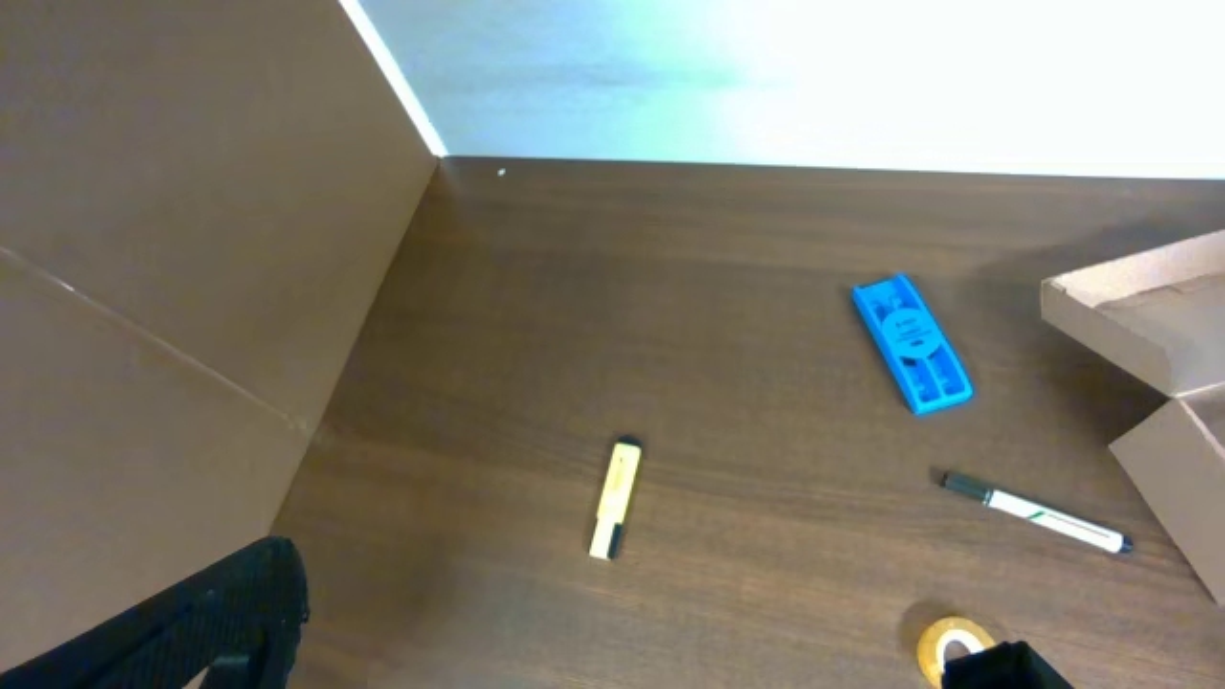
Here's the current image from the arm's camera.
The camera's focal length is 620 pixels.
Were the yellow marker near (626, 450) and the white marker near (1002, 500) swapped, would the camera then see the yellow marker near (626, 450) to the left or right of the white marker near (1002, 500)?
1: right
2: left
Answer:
1
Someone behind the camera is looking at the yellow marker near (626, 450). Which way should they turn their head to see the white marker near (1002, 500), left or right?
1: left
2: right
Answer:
2
